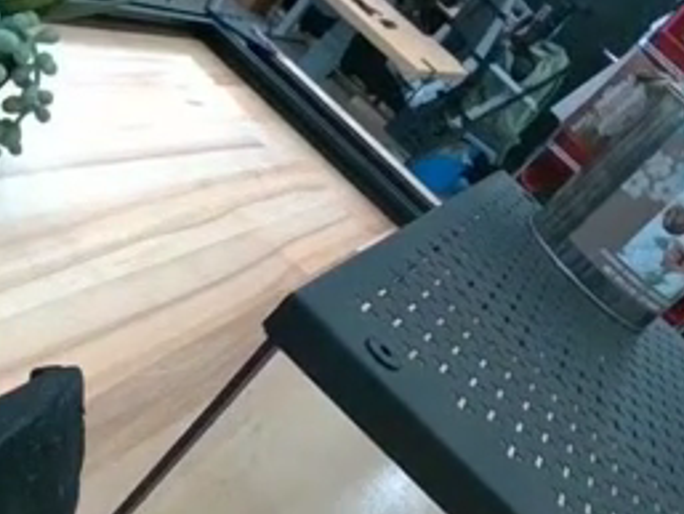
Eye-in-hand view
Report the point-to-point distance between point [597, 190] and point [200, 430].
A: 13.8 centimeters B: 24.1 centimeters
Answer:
B
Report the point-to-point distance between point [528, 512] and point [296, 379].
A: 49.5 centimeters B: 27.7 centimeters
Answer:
B
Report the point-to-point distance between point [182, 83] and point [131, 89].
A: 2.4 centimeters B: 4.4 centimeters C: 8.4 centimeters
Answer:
C
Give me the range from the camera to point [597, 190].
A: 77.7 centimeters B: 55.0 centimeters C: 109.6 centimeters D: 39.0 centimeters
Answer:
D
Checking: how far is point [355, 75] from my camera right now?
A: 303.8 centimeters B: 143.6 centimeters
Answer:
A
